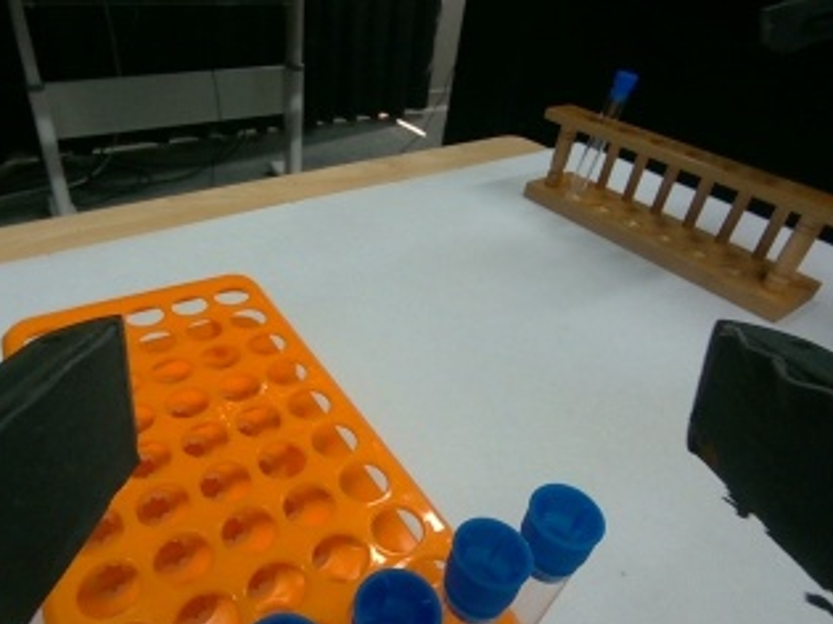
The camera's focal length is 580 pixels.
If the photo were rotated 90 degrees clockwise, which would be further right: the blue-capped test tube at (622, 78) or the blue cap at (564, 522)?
the blue-capped test tube
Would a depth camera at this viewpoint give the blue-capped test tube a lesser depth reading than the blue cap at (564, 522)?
no
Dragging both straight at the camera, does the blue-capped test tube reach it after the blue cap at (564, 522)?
yes
